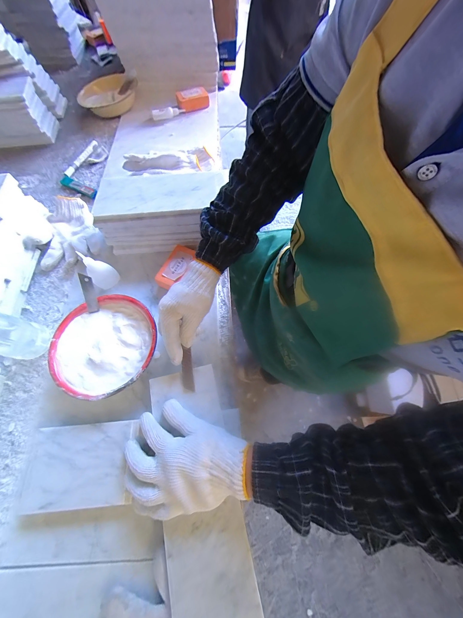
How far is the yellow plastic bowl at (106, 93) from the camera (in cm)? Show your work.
Edges: (77, 95), (135, 95)
Physical size ≈ 18.3 cm
Size in pixels = 135 - 77 = 58 px
Focal length ≈ 210 px
Depth = focal length · physical size / size in pixels = 210 · 18.3 / 58 = 66.3 cm
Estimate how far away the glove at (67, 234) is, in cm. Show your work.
Edges: (66, 196), (66, 272)
Physical size ≈ 16.8 cm
Size in pixels = 272 - 196 = 76 px
Depth = focal length · physical size / size in pixels = 210 · 16.8 / 76 = 46.4 cm
